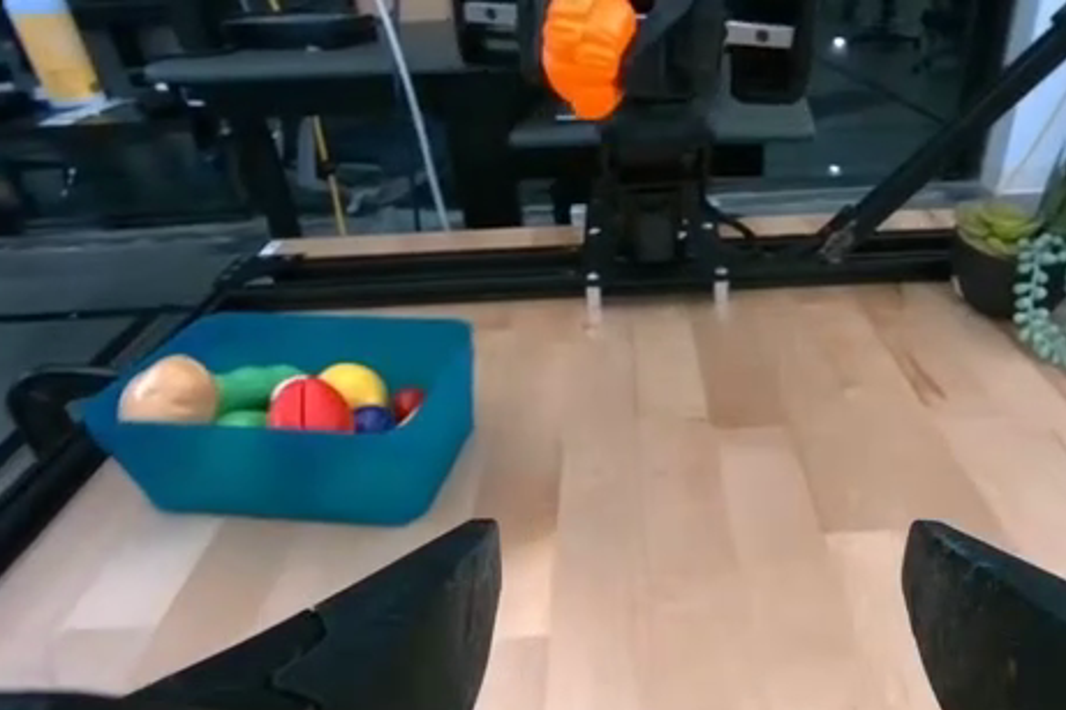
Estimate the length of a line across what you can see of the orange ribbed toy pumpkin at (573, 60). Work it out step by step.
Physical size ≈ 3.4 cm
Edge pixels: (542, 60), (620, 60)
Size in pixels = 620 - 542 = 78 px
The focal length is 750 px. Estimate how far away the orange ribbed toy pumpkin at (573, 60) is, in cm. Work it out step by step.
Depth = focal length × physical size / size in pixels = 750 × 3.4 / 78 = 32.7 cm
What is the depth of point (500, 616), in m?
0.351
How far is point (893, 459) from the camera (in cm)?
44.0
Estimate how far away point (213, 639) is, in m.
0.344
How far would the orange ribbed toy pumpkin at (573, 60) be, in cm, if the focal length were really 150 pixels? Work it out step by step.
Depth = focal length × physical size / size in pixels = 150 × 3.4 / 78 = 6.5 cm
